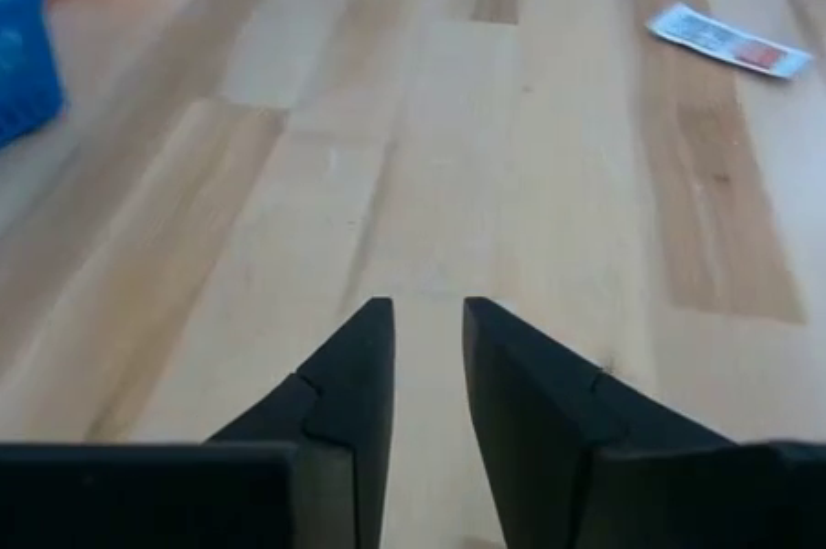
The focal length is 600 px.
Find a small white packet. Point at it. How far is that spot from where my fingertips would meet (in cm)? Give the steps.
Where the fingertips would meet: at (432, 329), depth: about 11.0 cm
Small white packet: at (680, 24), depth: about 28.3 cm
Ahead = object depth - fingertip depth = 28.3 - 11.0 = 17.3 cm
Right of the fingertips: about 13.5 cm
Down from the fingertips: about -11.6 cm
Straight-line distance = sqrt(ahead^2 + right^2 + down^2) = sqrt(17.3^2 + 13.5^2 + (-11.6)^2) = 24.8 cm
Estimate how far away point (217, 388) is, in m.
0.168
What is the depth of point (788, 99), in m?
0.244
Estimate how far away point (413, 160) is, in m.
0.228
